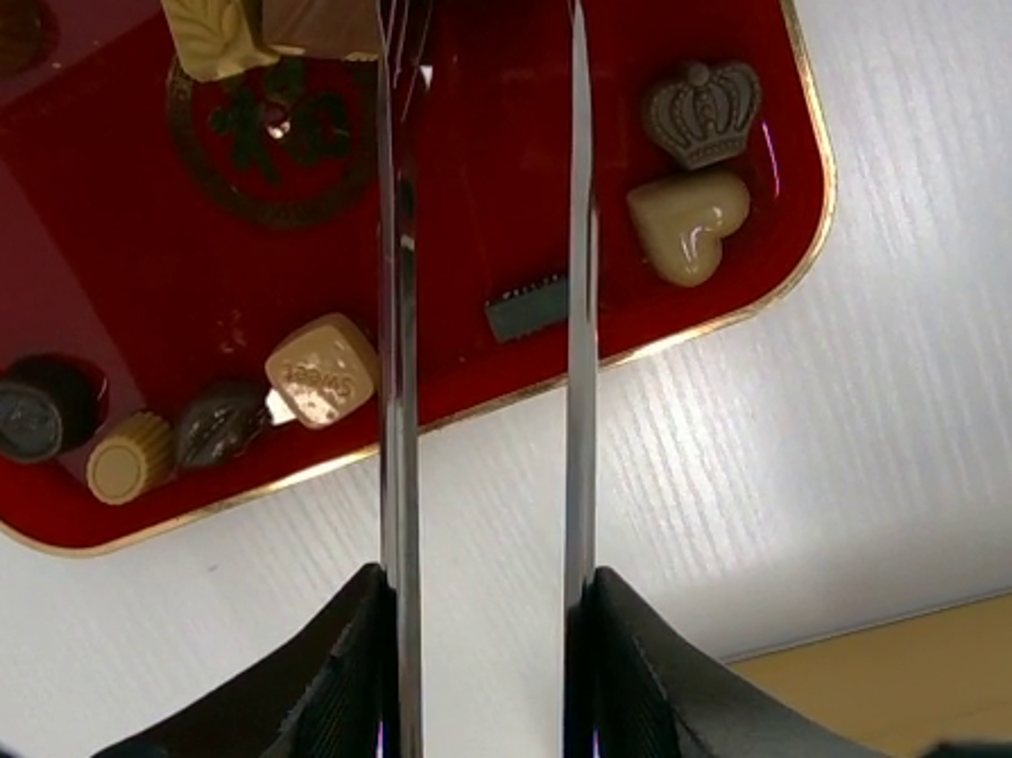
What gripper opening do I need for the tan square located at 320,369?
2.7 cm

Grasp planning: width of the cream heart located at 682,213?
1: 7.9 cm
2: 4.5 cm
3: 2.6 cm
3: 2.6 cm

